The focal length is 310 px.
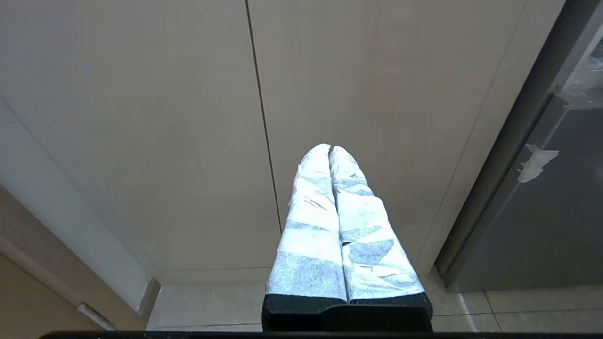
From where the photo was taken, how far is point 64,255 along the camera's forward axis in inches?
25.81

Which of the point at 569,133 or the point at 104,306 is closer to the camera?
the point at 569,133

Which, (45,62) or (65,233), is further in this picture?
(65,233)

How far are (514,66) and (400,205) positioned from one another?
415 mm

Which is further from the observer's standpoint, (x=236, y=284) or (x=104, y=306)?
(x=236, y=284)

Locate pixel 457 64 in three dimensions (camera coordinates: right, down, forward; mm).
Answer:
(288, -199, 565)

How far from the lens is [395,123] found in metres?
0.651

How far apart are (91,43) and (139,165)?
0.273 meters

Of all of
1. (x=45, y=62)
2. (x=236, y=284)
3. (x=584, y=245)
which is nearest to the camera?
(x=45, y=62)

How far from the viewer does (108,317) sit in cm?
79.8

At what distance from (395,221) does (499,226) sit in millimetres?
257

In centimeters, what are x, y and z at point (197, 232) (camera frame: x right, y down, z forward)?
(-30.1, 17.4, 88.0)

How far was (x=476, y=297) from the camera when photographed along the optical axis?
1.038 meters

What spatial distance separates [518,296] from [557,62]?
32.43 inches

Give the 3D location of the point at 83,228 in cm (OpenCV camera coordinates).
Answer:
(-51.8, 13.3, 72.1)

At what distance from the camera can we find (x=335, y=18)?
498 millimetres

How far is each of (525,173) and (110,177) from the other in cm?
92.1

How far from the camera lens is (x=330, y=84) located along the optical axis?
58.1 centimetres

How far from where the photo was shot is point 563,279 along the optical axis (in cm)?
99.8

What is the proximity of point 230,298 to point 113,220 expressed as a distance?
48.0 centimetres

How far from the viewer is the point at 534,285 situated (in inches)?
40.14

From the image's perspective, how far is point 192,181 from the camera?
2.412 ft

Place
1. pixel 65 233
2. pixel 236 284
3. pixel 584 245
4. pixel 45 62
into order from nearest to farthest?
pixel 45 62, pixel 65 233, pixel 584 245, pixel 236 284
